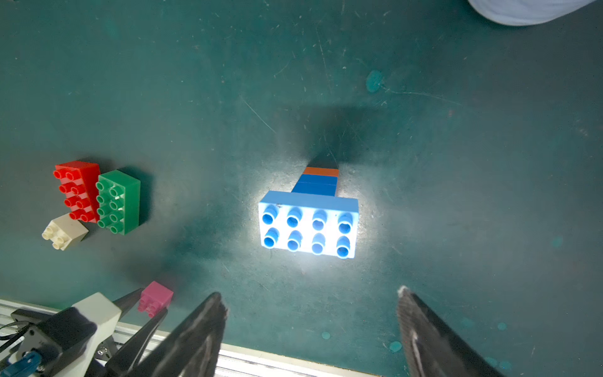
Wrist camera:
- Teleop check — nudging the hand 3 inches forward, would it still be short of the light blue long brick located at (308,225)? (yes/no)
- No.
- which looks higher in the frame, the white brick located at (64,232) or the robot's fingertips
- The white brick located at (64,232).
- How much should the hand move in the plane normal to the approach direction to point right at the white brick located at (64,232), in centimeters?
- Left 31.6 centimeters, down 8.6 centimeters.
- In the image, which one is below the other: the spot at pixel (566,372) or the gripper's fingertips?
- The spot at pixel (566,372).
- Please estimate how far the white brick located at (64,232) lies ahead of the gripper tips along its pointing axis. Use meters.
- 0.159 meters.
